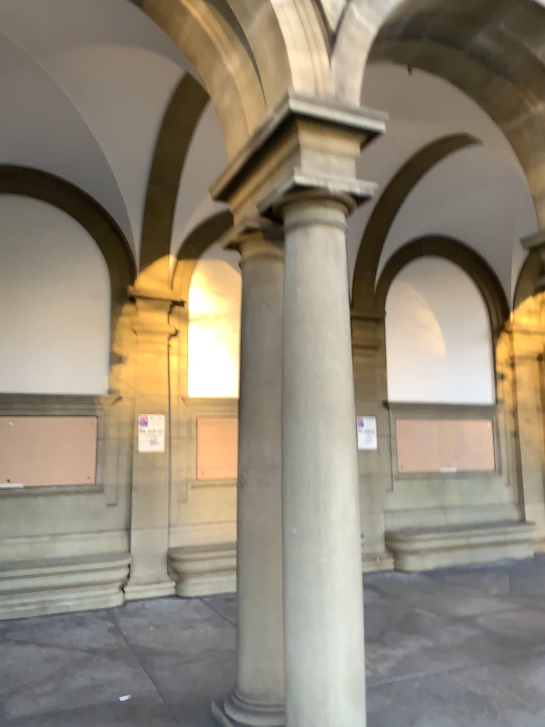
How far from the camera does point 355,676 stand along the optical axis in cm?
300

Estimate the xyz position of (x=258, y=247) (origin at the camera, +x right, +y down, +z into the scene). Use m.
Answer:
(-0.08, -0.70, 3.85)

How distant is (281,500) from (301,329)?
0.96 meters

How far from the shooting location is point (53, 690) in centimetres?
408

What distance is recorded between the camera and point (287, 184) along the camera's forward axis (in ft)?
10.7

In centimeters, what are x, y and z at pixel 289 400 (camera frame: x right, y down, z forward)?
(10, 24, 316)

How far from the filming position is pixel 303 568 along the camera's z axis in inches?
118

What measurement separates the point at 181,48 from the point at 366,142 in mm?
1704

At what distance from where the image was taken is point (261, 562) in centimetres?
357

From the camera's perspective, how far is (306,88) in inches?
132

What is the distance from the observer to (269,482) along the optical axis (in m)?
3.58

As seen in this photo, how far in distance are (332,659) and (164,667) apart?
2.03 metres

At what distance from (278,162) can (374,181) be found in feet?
1.84

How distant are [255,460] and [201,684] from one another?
5.78 feet

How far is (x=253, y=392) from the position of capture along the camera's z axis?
147 inches

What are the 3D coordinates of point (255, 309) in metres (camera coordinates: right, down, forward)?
(-0.10, -0.29, 3.81)

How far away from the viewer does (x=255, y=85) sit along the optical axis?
3.78m

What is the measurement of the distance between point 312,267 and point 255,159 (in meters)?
0.93
